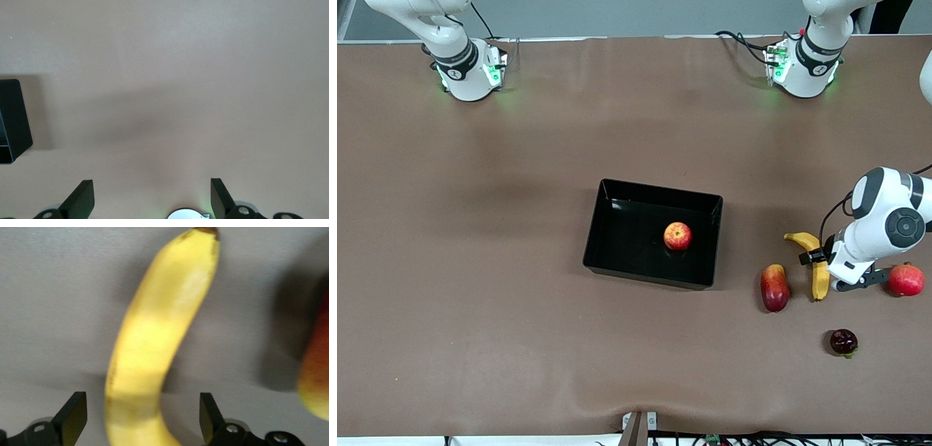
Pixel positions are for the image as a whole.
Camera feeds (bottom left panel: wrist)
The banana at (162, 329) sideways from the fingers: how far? Roughly 1.3 cm to the right.
